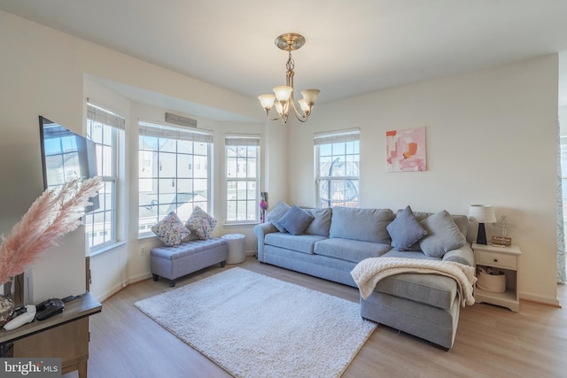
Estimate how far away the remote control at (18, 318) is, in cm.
131.8
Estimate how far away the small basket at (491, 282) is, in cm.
272.1
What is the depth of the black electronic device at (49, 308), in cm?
145.2
